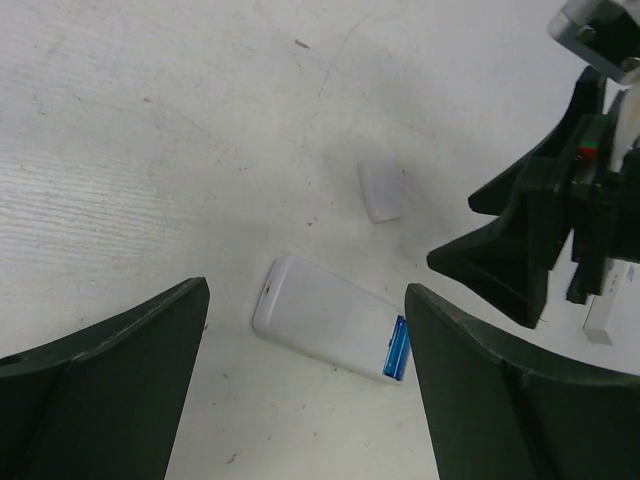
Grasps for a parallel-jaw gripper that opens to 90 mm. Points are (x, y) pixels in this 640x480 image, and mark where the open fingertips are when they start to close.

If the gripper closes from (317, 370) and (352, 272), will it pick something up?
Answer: Yes

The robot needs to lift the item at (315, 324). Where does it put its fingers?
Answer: [[327, 380], [360, 271]]

